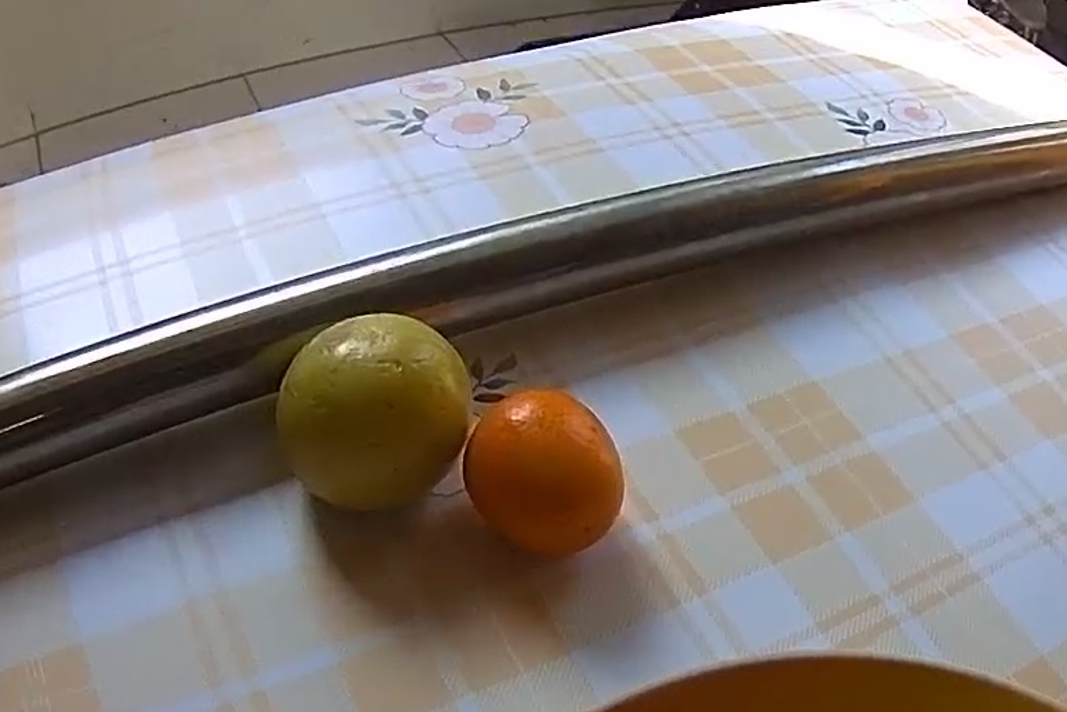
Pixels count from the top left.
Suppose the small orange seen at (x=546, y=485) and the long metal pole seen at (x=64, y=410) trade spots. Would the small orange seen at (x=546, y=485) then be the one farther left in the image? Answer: yes
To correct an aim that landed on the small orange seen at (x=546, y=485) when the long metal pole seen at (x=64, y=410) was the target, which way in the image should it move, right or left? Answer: left
